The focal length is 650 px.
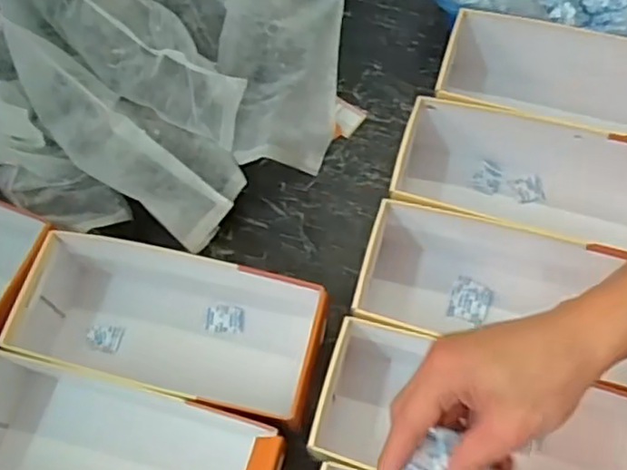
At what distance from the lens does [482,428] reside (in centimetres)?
37.5

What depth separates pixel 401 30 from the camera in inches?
33.31

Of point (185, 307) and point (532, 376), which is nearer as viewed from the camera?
point (532, 376)

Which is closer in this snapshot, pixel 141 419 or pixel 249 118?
pixel 141 419

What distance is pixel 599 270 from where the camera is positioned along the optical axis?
64.7cm

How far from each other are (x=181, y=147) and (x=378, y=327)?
29.1cm

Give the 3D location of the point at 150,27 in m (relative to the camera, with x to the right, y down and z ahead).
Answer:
(-0.179, -0.228, 0.714)

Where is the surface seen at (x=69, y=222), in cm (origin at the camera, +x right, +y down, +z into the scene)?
(-25.5, -1.3, 68.0)

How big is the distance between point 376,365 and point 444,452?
241 millimetres

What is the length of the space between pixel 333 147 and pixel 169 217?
217mm

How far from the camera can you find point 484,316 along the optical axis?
664mm

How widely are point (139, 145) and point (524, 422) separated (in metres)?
0.474

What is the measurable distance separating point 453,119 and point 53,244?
1.461 ft

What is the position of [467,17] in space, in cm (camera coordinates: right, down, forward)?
(17.2, -24.2, 72.7)

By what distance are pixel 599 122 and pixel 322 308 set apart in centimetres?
42.5

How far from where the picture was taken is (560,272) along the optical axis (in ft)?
2.168

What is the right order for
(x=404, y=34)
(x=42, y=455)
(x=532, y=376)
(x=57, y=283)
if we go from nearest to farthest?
(x=532, y=376), (x=42, y=455), (x=57, y=283), (x=404, y=34)

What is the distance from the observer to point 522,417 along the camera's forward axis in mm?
367

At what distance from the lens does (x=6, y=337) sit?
0.587 meters

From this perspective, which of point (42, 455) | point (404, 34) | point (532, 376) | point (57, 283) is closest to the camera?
point (532, 376)

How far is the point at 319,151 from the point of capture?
755 mm

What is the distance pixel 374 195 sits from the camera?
73.2 cm
